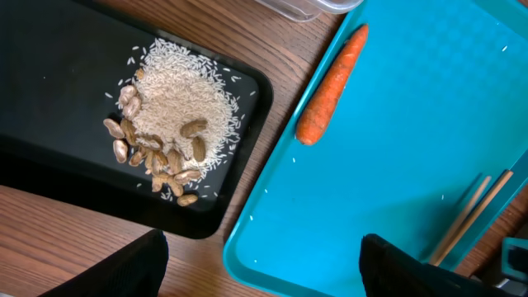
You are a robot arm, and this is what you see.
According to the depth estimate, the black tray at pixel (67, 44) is 24.7 cm from the camera.
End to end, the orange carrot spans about 11.8 cm.
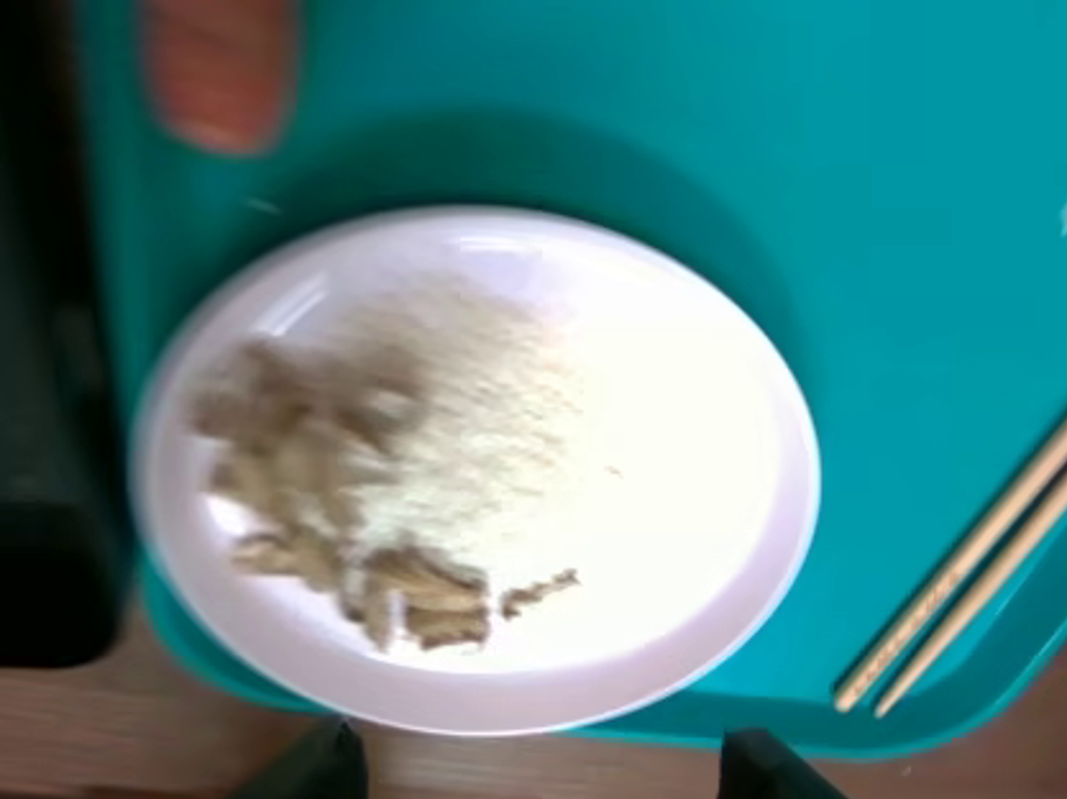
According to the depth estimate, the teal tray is 19.9 cm from the camera.
